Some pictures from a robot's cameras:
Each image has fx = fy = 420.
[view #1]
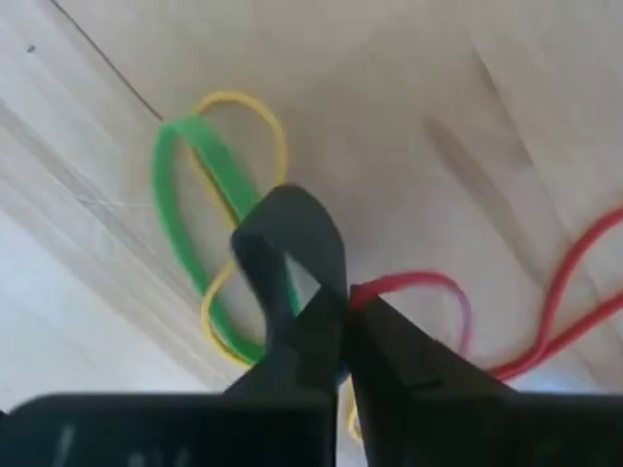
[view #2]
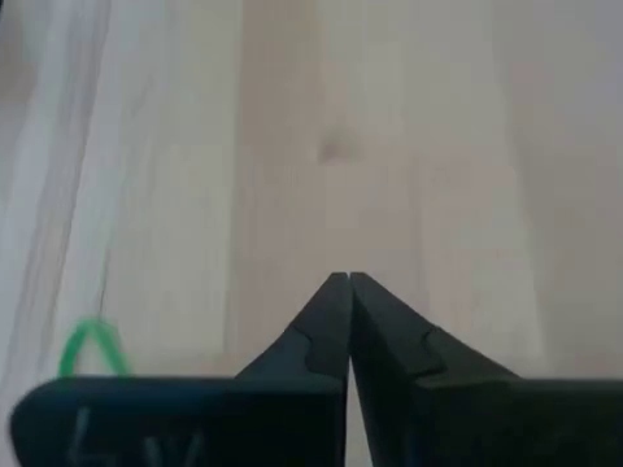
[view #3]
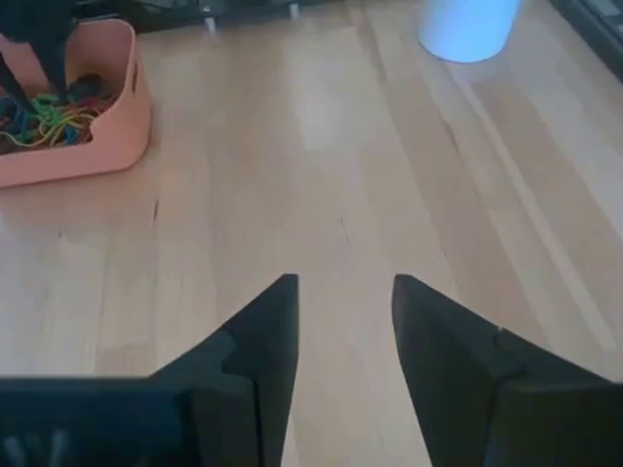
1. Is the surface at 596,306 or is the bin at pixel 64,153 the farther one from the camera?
the bin at pixel 64,153
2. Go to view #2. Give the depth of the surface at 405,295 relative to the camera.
about 7.6 inches
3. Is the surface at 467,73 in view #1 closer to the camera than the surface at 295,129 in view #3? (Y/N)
Y
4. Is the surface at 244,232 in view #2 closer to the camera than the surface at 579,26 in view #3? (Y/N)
Y
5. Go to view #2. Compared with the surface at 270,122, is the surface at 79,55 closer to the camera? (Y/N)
N
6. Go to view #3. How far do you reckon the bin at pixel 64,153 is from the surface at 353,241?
about 10.5 inches
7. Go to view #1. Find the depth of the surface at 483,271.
about 4.9 inches
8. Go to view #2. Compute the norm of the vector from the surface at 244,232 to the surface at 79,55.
about 6.9 inches
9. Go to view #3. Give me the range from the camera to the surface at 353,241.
about 14.1 inches
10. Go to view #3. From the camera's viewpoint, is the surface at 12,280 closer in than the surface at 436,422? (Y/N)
N
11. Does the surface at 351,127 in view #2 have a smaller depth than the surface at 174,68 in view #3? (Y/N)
Y
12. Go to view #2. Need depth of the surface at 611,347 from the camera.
about 6.9 inches
